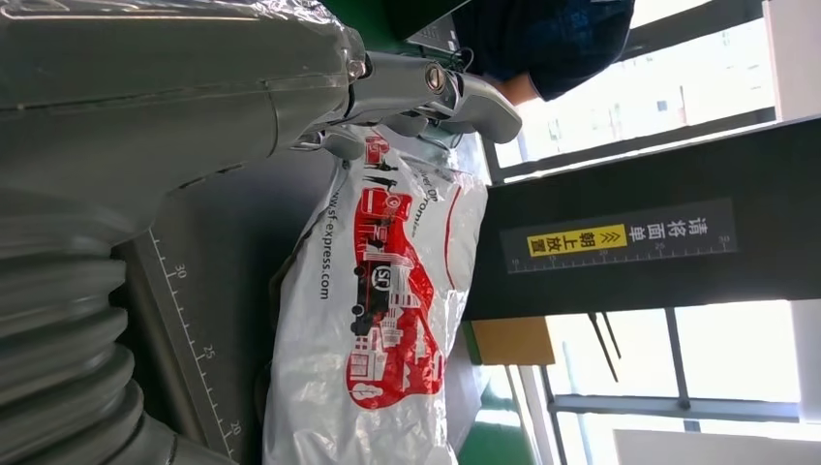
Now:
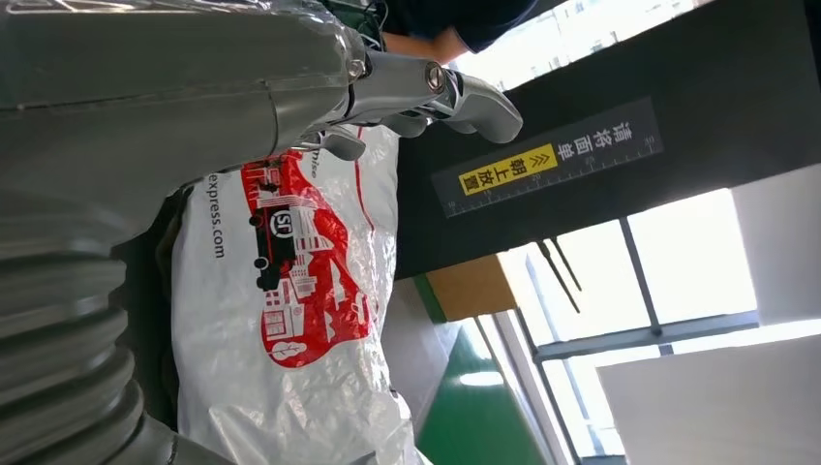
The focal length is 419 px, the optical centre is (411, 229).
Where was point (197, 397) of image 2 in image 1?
[286, 420]
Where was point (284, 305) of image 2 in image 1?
[370, 351]
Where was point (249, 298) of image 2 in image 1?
[341, 339]
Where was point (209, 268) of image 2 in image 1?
[313, 307]
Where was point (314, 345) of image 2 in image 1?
[389, 391]
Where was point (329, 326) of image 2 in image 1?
[406, 378]
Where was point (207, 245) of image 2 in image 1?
[315, 286]
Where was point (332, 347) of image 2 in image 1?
[405, 397]
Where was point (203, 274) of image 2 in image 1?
[307, 311]
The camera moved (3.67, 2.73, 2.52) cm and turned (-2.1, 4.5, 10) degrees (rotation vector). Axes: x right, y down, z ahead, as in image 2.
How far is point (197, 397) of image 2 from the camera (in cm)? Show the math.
Match in image 1: (286, 420)
Lens distortion: small
With the camera's turn undone = (286, 420) rotated by (2.1, -4.5, -10) degrees = (286, 428)
Parallax in x = 286 - 197 = 89 px
Pixels from centre = 286 - 411 = -125 px
Depth = (focal length * move right - pixels from centre * move ahead) / parallax = (419 * 3.67 - (-125) * 2.52) / 89 = (1537.73 - (-315)) / 89 = 1852.73 / 89 = 20.8 cm
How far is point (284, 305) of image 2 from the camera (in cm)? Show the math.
Match in image 1: (370, 351)
Lens distortion: small
With the camera's turn undone = (370, 351) rotated by (2.1, -4.5, -10) degrees = (358, 344)
Parallax in x = 358 - 284 = 74 px
Pixels from centre = 358 - 411 = -53 px
Depth = (focal length * move right - pixels from centre * move ahead) / parallax = (419 * 3.67 - (-53) * 2.52) / 74 = (1537.73 - (-133.56)) / 74 = 1671.29 / 74 = 22.6 cm
